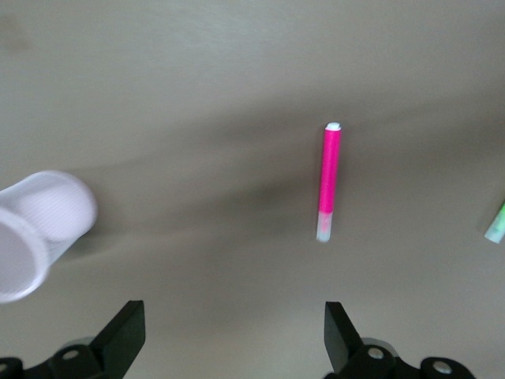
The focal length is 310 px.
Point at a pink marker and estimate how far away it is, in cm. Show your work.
Pixel: (330, 181)
Endpoints: (323, 242), (333, 122)
Span in pixels = sqrt((333 - 323)**2 + (242 - 122)**2) = 120 px
True span ~ 13.7 cm
Depth = focal length * true span / span in pixels = 310 * 13.7 / 120 = 35.4 cm
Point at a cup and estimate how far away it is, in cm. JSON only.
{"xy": [39, 233], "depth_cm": 25.3}
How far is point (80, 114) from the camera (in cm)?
29.7
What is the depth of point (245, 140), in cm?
31.3
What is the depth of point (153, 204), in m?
0.34
